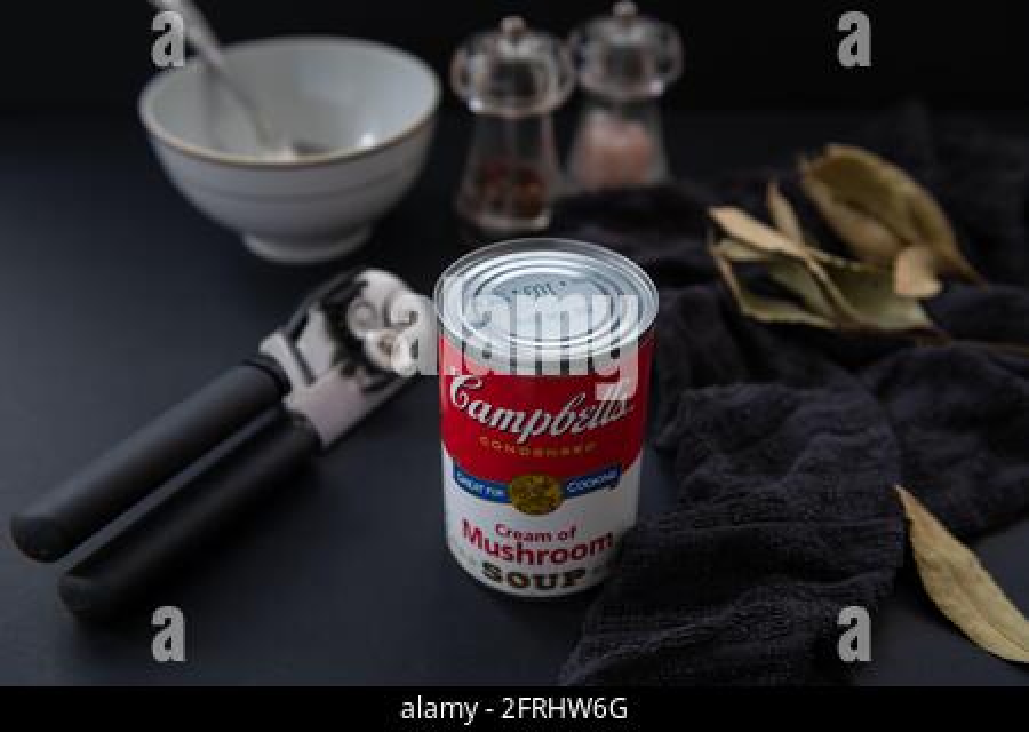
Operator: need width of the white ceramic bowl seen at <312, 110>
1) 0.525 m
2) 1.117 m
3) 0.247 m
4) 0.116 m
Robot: 4
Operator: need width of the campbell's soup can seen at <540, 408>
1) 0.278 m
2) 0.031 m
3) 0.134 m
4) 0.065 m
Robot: 4
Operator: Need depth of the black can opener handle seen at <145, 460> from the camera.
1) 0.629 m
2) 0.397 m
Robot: 1
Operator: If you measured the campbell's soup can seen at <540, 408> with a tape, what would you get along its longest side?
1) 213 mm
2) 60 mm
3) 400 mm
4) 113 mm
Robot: 4
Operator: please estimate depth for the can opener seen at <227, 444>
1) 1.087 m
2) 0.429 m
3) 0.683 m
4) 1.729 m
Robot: 3
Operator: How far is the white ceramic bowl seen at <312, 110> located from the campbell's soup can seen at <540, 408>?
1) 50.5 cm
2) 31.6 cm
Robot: 2
